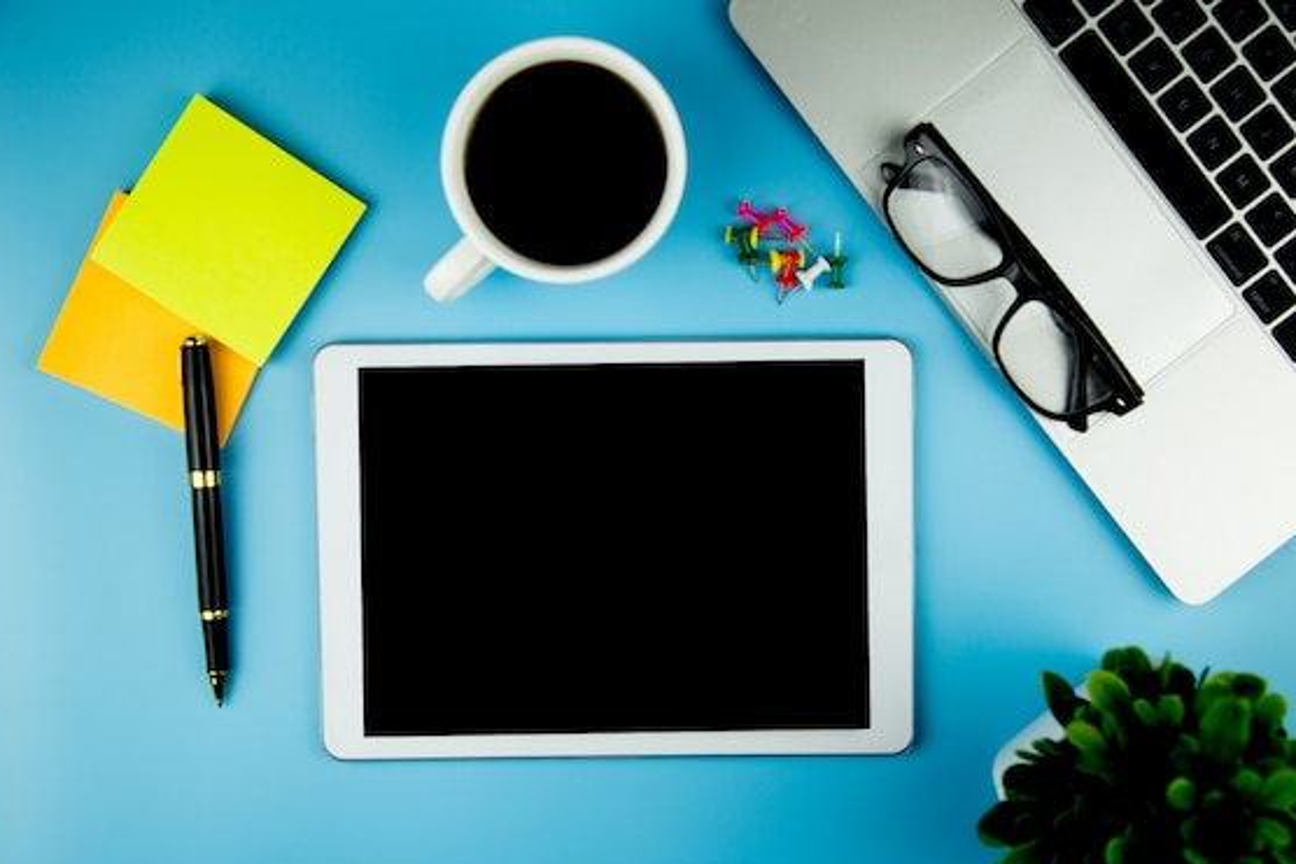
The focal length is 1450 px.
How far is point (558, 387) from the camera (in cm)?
57.3
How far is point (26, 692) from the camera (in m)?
0.594
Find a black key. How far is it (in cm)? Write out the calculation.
Pixel: (1145, 136)
Edges: (1075, 40), (1217, 227)
Span in the image = √((1217 − 1075)² + (227 − 40)²) = 235 px
True span ≈ 8.9 cm
Distance from the camera = focal length × true span ÷ span in the image = 1450 × 8.9 ÷ 235 = 54.9 cm
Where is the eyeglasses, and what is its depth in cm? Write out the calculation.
Pixel: (1003, 255)
Edges: (905, 136), (1113, 413)
Span in the image = √((1113 − 905)² + (413 − 136)²) = 346 px
True span ≈ 13.5 cm
Distance from the camera = focal length × true span ÷ span in the image = 1450 × 13.5 ÷ 346 = 56.6 cm
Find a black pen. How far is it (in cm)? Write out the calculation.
Pixel: (208, 501)
Edges: (194, 338), (222, 702)
Span in the image = √((222 − 194)² + (702 − 338)²) = 365 px
True span ≈ 14.4 cm
Distance from the camera = focal length × true span ÷ span in the image = 1450 × 14.4 ÷ 365 = 57.2 cm
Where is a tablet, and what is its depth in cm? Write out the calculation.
Pixel: (614, 546)
Edges: (320, 550), (912, 546)
Span in the image = √((912 − 320)² + (550 − 546)²) = 592 px
True span ≈ 23.4 cm
Distance from the camera = focal length × true span ÷ span in the image = 1450 × 23.4 ÷ 592 = 57.3 cm
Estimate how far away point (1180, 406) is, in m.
0.566
